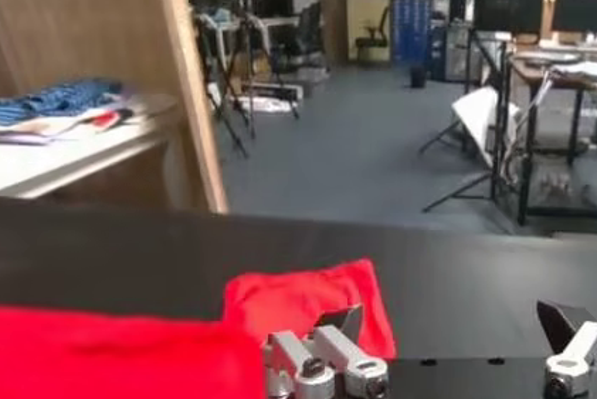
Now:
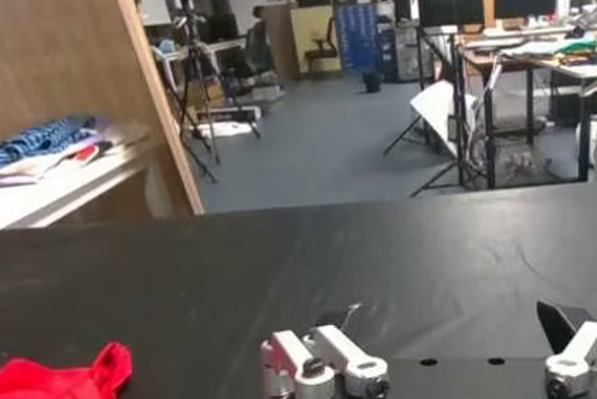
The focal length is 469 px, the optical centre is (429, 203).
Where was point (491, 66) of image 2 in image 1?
[541, 80]
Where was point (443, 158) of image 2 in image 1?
[477, 166]
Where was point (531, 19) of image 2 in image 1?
[589, 35]
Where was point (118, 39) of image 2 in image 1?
[156, 7]
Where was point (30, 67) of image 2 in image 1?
[71, 22]
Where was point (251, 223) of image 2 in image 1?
[246, 233]
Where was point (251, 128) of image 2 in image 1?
[291, 107]
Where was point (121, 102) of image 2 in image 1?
[155, 69]
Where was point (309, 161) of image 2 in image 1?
[342, 149]
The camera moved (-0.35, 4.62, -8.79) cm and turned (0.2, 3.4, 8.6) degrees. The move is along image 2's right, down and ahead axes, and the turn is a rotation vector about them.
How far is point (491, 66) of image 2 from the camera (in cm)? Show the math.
Match in image 1: (541, 80)
Lens distortion: small
Corrected for the turn = (541, 80) rotated by (-0.2, -3.4, -8.6) degrees = (493, 70)
Shift in y = 70 - 66 = 4 px, too small to triangulate
Depth by eye ≈ 213.3 cm
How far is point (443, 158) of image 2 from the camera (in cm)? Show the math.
Match in image 1: (477, 166)
Lens distortion: small
Corrected for the turn = (477, 166) rotated by (-0.2, -3.4, -8.6) degrees = (443, 163)
Shift in y = 163 - 158 = 5 px, too small to triangulate
Depth by eye ≈ 328.1 cm
